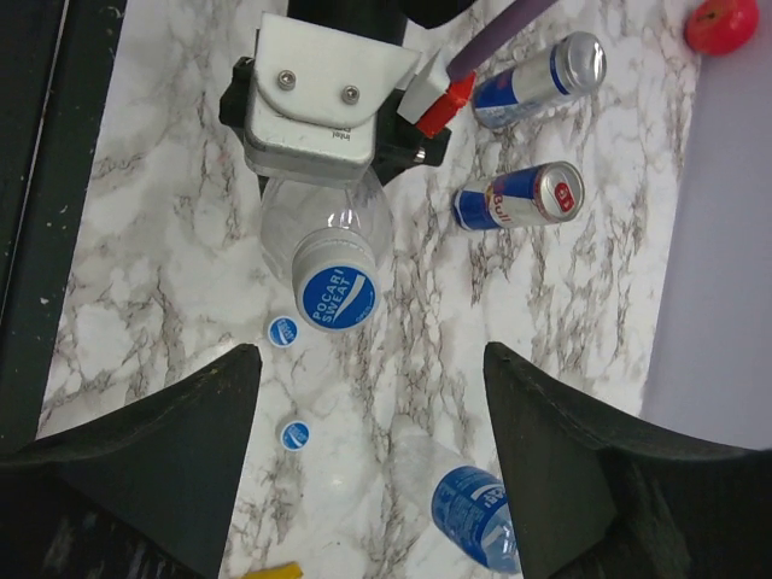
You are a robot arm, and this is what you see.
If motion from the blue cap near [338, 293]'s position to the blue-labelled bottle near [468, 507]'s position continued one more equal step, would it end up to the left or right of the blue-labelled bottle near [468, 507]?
Right.
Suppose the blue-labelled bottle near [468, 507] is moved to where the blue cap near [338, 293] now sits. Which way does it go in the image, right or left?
Left.
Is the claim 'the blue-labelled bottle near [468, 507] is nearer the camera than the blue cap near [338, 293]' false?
Yes.
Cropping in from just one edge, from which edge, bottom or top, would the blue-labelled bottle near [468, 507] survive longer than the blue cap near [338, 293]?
Top.
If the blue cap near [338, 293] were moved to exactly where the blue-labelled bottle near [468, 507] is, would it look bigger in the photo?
No.
